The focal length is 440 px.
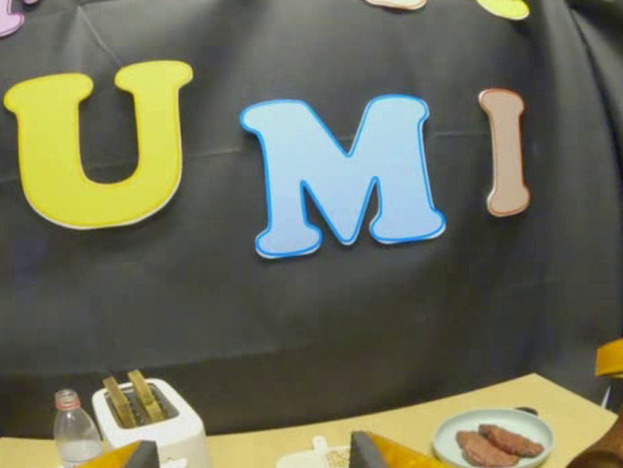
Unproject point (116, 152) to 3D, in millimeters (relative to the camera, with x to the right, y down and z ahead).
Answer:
(-345, -173, 707)

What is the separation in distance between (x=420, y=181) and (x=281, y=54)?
387mm

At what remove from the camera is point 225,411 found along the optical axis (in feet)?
2.501

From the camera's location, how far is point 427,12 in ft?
2.703

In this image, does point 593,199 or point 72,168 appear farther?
point 593,199

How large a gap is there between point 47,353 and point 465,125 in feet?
3.214

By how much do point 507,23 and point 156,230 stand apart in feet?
3.184

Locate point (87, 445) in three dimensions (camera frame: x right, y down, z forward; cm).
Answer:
(-30.5, 33.5, 47.3)

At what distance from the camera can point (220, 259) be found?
2.468ft

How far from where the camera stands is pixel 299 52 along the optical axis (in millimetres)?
775

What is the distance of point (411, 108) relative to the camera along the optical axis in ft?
2.684

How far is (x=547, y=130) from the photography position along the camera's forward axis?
2.905ft

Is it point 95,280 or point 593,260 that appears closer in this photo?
point 95,280

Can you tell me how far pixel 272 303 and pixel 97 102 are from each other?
53.8 cm

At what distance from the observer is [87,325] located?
689 millimetres

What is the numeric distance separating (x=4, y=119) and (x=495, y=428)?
110.6 cm

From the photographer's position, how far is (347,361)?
0.809 m

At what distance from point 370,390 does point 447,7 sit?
3.176 feet

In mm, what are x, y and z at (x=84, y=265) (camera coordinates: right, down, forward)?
(-401, 61, 687)

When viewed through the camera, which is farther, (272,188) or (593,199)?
(593,199)

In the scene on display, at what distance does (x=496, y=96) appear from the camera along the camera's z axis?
85.6cm
